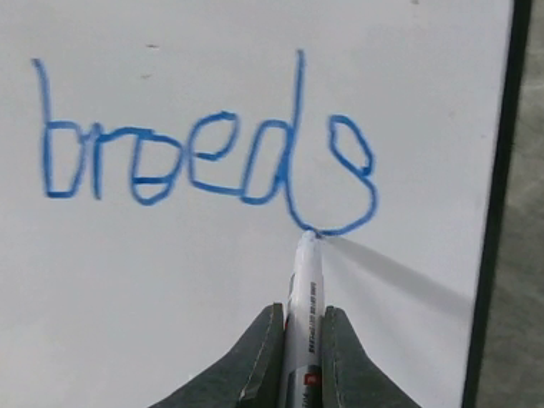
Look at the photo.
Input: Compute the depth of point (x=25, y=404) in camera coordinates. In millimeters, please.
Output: Close to 266 millimeters.
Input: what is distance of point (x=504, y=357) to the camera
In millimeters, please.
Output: That's 276 millimeters.
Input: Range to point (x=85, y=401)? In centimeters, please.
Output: It's about 25.5 centimeters away.
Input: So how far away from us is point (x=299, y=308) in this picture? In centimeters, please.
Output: I'd estimate 14.0 centimeters.
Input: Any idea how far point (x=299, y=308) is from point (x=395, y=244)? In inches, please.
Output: approx 2.5 inches
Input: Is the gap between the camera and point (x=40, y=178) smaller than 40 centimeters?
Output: Yes
